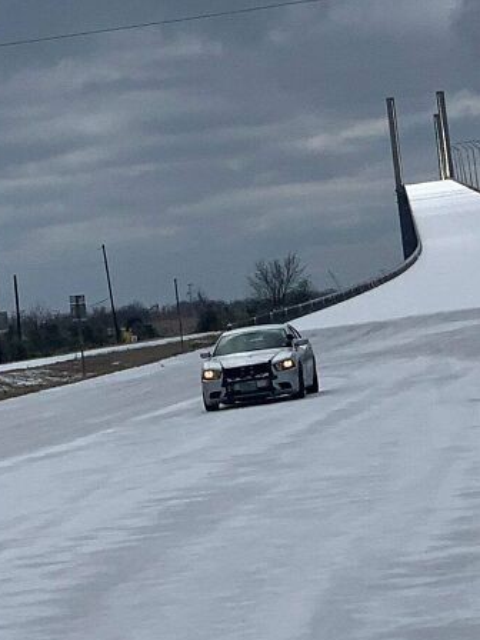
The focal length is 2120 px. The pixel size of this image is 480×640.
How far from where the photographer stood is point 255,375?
3867 centimetres

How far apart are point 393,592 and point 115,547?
4.10 meters

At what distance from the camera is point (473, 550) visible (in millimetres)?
13840

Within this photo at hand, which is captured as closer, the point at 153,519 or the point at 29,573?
the point at 29,573

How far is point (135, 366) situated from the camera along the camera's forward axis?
7478 centimetres

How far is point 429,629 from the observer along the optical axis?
10.8 metres

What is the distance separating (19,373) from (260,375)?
40.8 metres

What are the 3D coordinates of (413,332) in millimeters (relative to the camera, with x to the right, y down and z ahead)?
(5670, 396, 69445)

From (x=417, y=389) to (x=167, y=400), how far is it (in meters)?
8.85

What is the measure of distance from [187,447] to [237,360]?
10940 millimetres

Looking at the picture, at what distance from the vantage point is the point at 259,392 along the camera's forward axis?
38660 millimetres

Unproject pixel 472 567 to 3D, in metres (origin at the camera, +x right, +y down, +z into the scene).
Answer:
(1.41, 1.50, 13.00)

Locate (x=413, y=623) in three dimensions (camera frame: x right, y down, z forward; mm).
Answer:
(896, 1564, 11070)

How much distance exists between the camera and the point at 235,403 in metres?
39.1

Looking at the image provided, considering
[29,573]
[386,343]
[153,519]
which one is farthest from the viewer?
[386,343]

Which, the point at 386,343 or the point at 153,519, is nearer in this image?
the point at 153,519

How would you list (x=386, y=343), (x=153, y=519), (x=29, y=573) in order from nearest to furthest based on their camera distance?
(x=29, y=573) < (x=153, y=519) < (x=386, y=343)

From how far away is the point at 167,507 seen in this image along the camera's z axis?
748 inches

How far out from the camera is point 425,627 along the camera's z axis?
1090cm

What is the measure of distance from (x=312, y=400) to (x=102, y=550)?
22.9 m

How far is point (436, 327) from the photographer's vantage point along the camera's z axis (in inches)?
2763

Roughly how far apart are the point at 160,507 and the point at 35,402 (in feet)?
116
